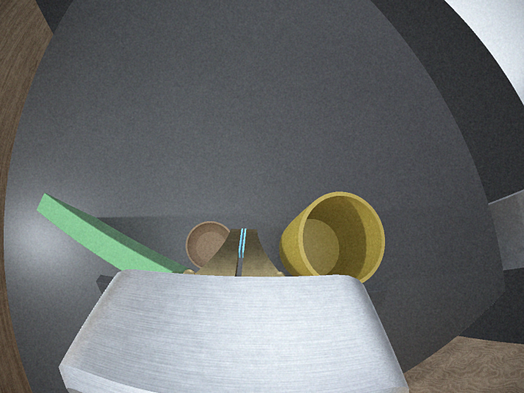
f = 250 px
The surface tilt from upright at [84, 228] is 90°.
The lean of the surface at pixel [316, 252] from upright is 90°.
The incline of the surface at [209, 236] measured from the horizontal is 1°.
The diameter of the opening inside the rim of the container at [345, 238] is 9.8 centimetres.
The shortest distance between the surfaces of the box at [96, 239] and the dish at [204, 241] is 0.9 centimetres.
